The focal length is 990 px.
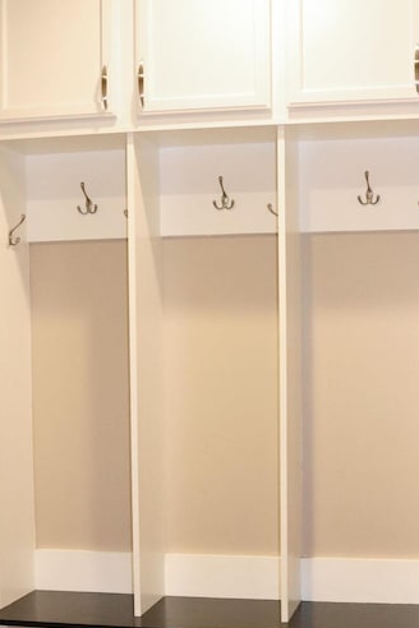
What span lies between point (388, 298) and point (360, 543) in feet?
2.72

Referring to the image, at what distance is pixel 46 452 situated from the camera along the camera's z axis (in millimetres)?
3615

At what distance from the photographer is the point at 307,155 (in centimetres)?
336

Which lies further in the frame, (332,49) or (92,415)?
(92,415)

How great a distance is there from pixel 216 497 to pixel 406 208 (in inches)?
46.1

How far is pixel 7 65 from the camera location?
332cm

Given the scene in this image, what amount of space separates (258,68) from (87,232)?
891 mm

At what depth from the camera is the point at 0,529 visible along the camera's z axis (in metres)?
3.35

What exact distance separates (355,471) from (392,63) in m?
1.31

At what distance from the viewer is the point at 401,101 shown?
117 inches

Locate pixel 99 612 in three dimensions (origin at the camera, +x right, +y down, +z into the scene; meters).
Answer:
(-0.37, 0.98, 3.24)

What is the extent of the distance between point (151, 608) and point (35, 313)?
1137 mm

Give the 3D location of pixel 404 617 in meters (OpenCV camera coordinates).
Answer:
(0.61, 0.95, 3.03)

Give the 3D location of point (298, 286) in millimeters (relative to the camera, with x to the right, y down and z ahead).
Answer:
(292, -89, 3275)

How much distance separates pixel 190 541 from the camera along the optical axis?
3.43 meters

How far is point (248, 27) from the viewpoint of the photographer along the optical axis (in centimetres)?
310

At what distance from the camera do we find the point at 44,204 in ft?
11.9

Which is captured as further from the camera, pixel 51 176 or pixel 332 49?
pixel 51 176

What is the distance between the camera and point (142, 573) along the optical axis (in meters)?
3.20

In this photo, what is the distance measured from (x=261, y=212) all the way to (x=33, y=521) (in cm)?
137

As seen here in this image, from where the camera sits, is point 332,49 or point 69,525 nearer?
point 332,49
